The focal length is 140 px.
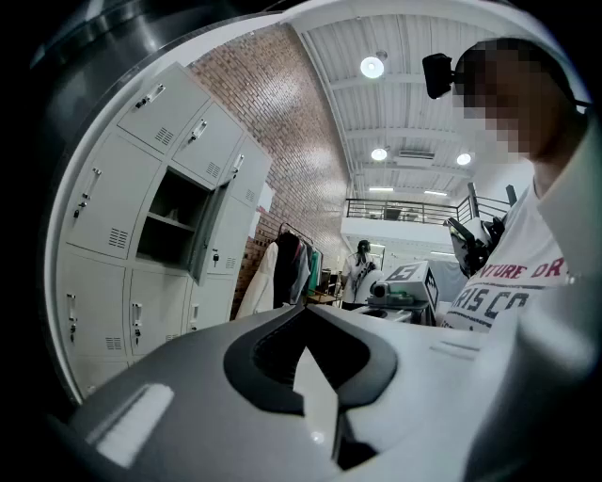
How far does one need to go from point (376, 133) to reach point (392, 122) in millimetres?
636

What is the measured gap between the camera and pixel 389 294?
17.7 centimetres

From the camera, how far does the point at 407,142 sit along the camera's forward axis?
3642mm

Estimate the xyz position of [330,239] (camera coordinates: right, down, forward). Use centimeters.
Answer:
(86.3, 0.2, 413.5)

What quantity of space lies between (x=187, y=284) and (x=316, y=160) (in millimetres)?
2965

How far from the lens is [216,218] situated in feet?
1.603

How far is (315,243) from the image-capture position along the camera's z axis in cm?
311.7

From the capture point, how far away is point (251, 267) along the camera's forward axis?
1544 millimetres

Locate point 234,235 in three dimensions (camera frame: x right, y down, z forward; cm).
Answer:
(-40.7, -2.3, 81.9)

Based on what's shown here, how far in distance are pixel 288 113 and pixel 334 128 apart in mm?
2631

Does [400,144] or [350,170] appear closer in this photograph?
[400,144]

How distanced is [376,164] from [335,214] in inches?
125.41

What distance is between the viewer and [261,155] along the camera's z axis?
0.921 m

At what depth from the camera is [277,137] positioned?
1608mm

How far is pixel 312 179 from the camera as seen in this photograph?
2643mm

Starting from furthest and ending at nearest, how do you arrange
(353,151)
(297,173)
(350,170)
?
(350,170)
(353,151)
(297,173)

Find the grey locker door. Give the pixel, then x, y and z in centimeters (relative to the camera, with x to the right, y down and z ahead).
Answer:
(209,234), at (-34.9, -1.8, 48.4)

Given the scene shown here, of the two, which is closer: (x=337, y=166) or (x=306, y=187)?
(x=306, y=187)
